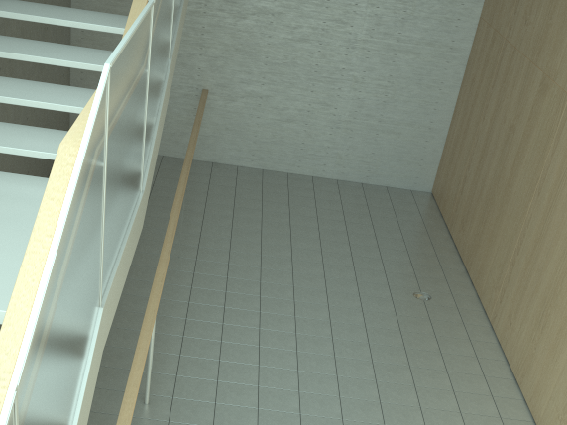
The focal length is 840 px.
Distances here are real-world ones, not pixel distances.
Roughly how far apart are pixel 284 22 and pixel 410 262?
3.36 metres

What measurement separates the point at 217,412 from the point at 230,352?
931 mm

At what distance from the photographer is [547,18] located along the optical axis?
8586mm

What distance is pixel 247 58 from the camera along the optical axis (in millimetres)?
11106

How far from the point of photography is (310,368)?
272 inches

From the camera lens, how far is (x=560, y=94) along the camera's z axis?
7.81m

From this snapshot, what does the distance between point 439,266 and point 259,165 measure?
3.14 meters

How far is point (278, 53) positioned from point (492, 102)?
8.88 ft

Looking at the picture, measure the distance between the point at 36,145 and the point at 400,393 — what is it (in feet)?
10.9

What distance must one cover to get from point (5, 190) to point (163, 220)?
431 centimetres

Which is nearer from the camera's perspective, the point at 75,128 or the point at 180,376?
the point at 75,128

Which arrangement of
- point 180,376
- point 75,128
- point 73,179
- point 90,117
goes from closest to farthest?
1. point 73,179
2. point 90,117
3. point 75,128
4. point 180,376

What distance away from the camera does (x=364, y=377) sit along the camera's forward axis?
6.90 metres

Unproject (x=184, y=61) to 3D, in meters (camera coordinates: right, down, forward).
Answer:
(-1.20, -1.72, 11.10)

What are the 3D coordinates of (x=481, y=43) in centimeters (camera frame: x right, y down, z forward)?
(220, -178, 1073)

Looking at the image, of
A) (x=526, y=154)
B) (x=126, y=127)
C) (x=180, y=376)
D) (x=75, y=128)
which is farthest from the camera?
(x=526, y=154)

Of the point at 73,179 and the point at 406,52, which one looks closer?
the point at 73,179

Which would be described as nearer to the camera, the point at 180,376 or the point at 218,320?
the point at 180,376

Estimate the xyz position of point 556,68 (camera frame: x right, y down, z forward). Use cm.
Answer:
(229, -112, 804)

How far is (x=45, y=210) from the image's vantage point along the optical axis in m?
3.16

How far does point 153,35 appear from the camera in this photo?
510cm

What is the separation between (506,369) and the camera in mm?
7440

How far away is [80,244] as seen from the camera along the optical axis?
3.13 meters
